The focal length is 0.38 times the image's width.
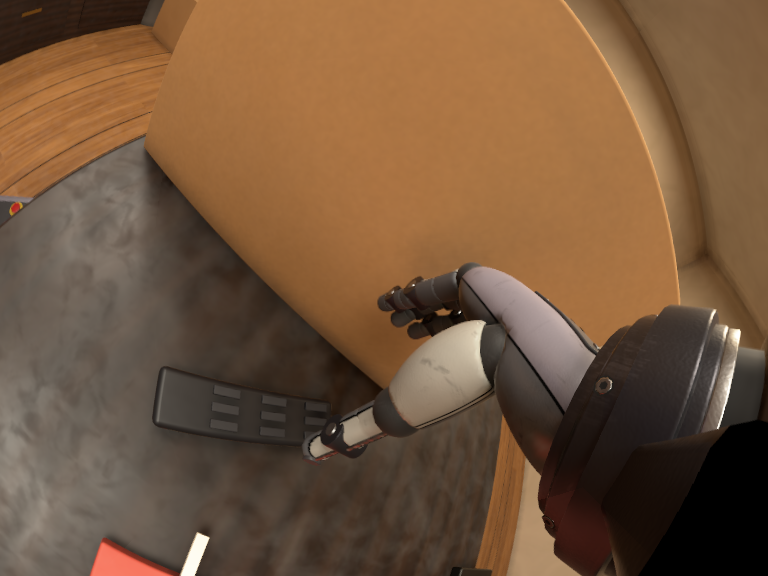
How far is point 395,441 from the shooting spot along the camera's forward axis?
0.338m

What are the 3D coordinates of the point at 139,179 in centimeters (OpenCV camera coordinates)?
(-25.2, -11.2, 21.5)

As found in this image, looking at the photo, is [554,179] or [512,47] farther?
[554,179]

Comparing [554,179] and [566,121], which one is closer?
[566,121]

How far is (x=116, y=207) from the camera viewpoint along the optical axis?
0.191 meters

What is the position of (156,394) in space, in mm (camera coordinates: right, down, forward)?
(-172, 81, 166)

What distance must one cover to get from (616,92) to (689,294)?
12.045 feet

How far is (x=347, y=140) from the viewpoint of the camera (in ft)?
0.566

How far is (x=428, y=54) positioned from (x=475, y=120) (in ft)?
0.152

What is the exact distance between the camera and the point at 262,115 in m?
0.174

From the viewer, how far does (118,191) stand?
19.5 centimetres

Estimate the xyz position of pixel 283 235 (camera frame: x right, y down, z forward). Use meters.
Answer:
(-0.087, -0.045, 0.242)

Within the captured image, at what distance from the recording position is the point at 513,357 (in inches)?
2.64

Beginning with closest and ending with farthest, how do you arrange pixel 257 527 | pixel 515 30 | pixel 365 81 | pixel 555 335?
1. pixel 555 335
2. pixel 515 30
3. pixel 365 81
4. pixel 257 527

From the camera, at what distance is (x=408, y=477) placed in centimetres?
32.7

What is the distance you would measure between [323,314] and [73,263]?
25.3cm

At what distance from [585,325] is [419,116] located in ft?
0.661

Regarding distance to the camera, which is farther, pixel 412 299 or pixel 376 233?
pixel 376 233

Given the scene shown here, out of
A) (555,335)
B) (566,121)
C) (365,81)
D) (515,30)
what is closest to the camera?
(555,335)

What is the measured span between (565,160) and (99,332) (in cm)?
35.0

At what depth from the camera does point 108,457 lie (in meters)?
0.124

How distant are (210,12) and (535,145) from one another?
0.816ft

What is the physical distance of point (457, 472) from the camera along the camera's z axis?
1.297 feet
